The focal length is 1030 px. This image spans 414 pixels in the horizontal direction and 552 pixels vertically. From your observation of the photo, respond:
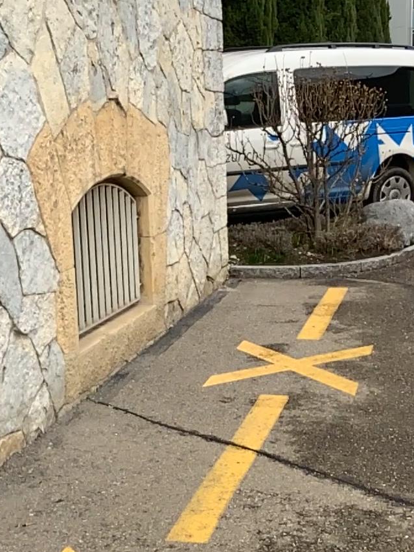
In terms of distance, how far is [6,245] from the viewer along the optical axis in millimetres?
4320

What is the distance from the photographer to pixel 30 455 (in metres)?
4.44

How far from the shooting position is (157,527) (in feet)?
11.9

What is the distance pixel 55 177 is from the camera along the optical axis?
476cm

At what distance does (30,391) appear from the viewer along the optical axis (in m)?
4.59

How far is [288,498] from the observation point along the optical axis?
3871 mm
